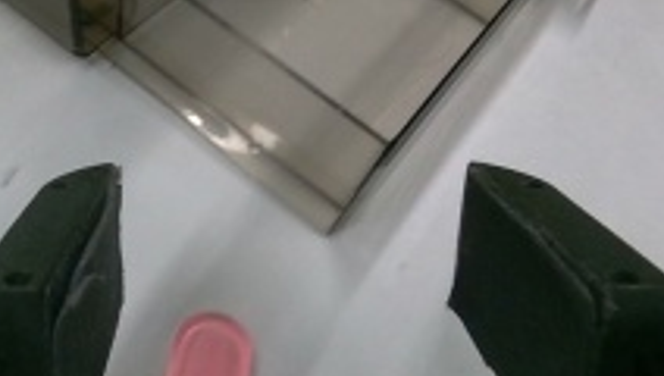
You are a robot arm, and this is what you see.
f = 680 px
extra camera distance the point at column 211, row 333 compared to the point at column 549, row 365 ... 4.6 centimetres
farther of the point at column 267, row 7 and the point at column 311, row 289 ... the point at column 267, row 7
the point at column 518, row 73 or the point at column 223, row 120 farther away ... the point at column 518, row 73
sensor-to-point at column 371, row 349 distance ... 13.6 centimetres
